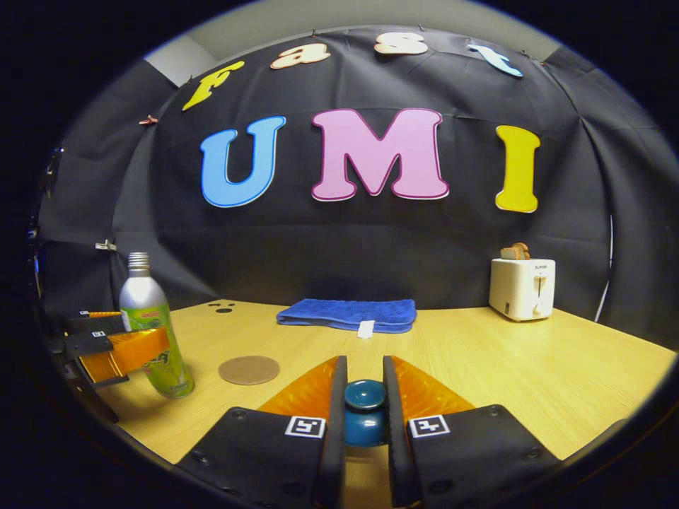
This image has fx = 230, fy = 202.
From where the picture was taken, the folded blue towel at [348, 314] is about five hundred seventy-six millimetres away.
The straight-line distance between the folded blue towel at [348, 314] and the surface at [235, 315] is three hundred forty-six millimetres.
The camera is separated from the dark blue glazed teacup lid at [363, 413] by eighty-five millimetres.
Checking the coaster at [249, 370] against the surface at [235, 315], the one with less depth is the coaster at [249, 370].
The distance from the camera to the surface at [371, 318] is five hundred thirty-seven millimetres.
The z-distance from the camera to the surface at [380, 300] is six hundred eighty millimetres.
Along the camera's viewing axis, the surface at [310, 126] is five hundred eighty-two millimetres out.
In this image, the depth of the surface at [271, 193] is roughly six hundred forty-six millimetres.
